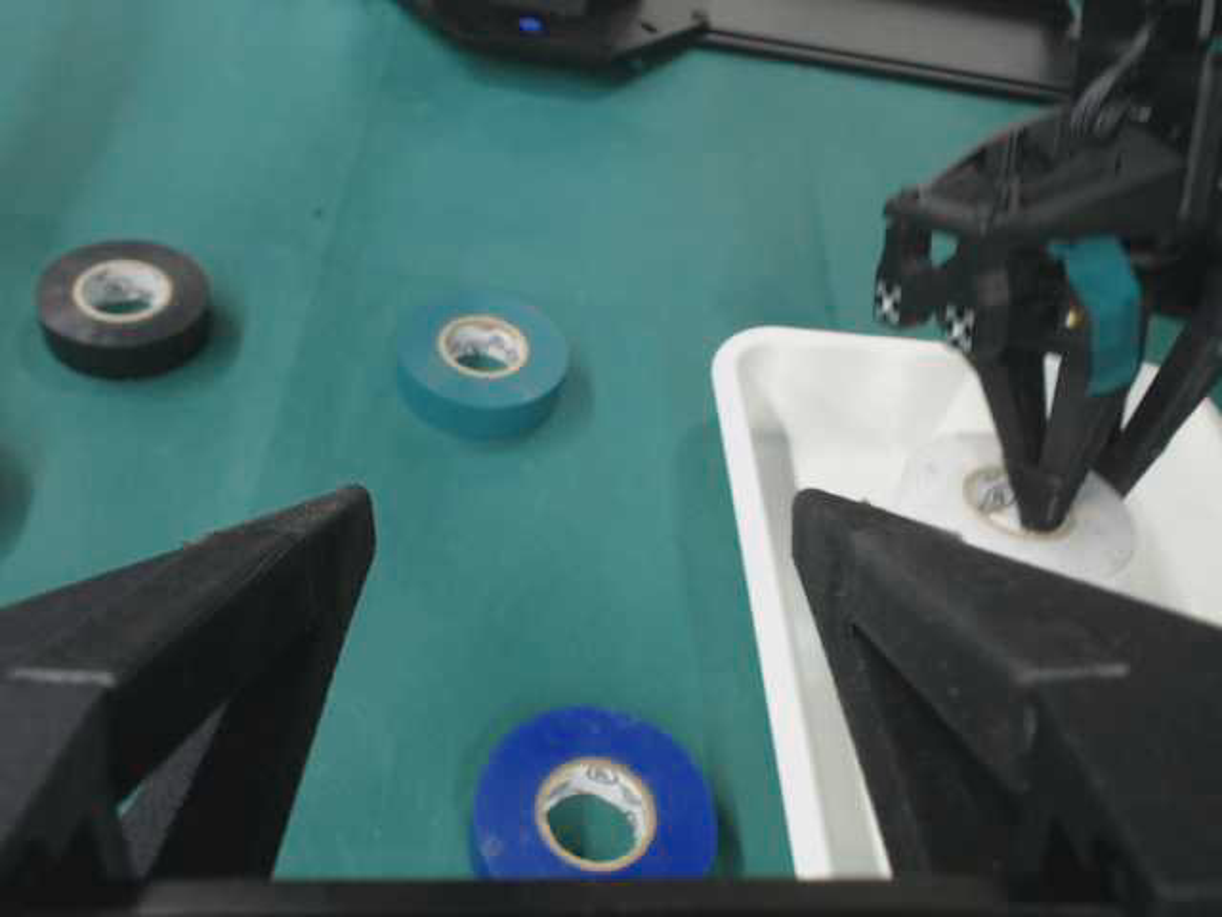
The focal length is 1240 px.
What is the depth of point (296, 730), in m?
0.129
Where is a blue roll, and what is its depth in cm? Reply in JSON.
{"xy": [583, 749], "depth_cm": 37.5}
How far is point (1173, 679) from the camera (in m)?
0.088
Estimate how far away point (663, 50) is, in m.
0.716
